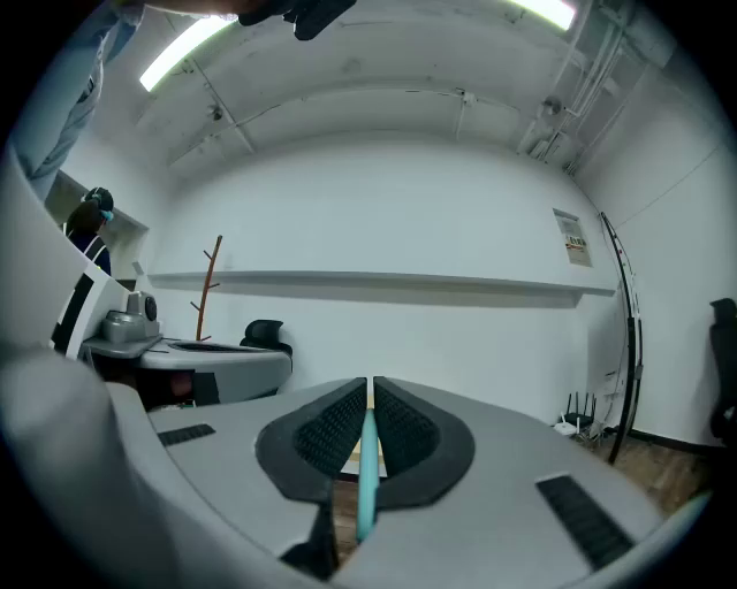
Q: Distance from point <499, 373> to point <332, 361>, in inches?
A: My estimate is 32.9 inches.
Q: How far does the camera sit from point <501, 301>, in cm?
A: About 74.8 centimetres from the camera.
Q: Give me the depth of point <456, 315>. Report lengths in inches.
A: About 29.6 inches.
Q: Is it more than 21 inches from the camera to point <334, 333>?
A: Yes.
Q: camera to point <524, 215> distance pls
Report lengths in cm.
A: About 68.9 centimetres.
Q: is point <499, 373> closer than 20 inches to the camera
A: No.
